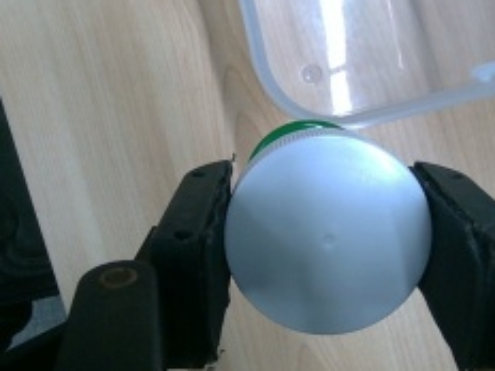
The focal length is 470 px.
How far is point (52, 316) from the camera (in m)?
0.870
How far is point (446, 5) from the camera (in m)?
0.277
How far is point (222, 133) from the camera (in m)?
0.277
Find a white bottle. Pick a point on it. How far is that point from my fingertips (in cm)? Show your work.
Where the fingertips would meet: at (317, 195), depth ≈ 11.2 cm
White bottle: at (325, 235), depth ≈ 8.7 cm
Ahead = object depth − fingertip depth = 8.7 − 11.2 = -2.5 cm
Right of the fingertips ≈ -0.1 cm
Down from the fingertips ≈ 0.6 cm
Distance = √(ahead² + right² + down²) = √((-2.5)² + (-0.1)² + 0.6²) = 2.6 cm
